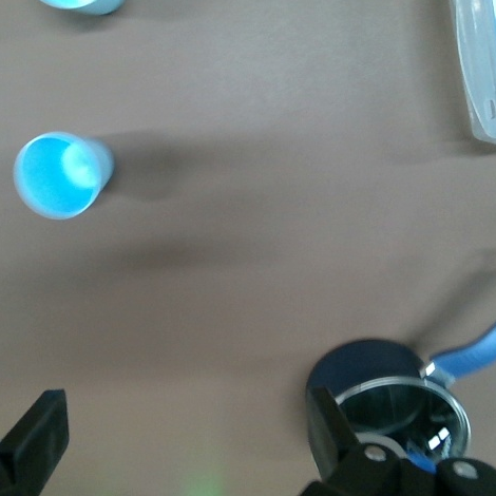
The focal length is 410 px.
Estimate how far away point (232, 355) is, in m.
0.518
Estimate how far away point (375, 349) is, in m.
0.484
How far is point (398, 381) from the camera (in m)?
0.429
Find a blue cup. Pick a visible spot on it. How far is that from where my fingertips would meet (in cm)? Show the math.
Where the fingertips would meet: at (188, 393), depth ≈ 16.4 cm
Blue cup: at (63, 169), depth ≈ 44.6 cm
Forward = object depth - fingertip depth = 44.6 - 16.4 = 28.2 cm
Right of the fingertips ≈ -15.6 cm
Down from the fingertips ≈ -14.2 cm
Total distance = √(forward² + right² + down²) = √(28.2² + (-15.6)² + (-14.2)²) = 35.2 cm
